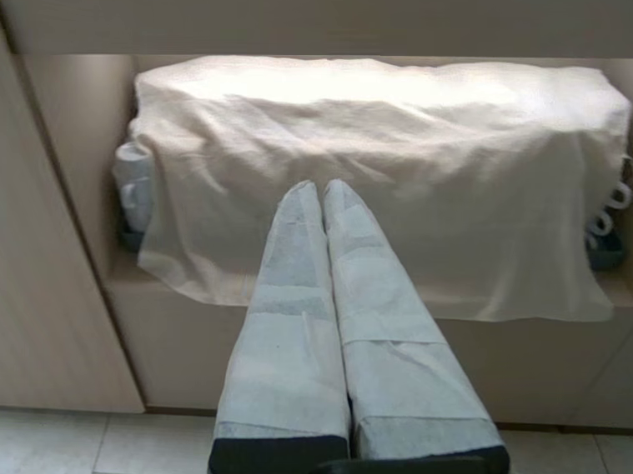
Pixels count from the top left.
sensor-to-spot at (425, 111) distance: 83.8 centimetres
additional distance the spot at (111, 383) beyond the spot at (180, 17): 47.4 centimetres
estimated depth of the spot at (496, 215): 81.0 centimetres
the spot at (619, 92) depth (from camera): 84.8 centimetres
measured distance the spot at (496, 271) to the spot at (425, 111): 26.4 centimetres
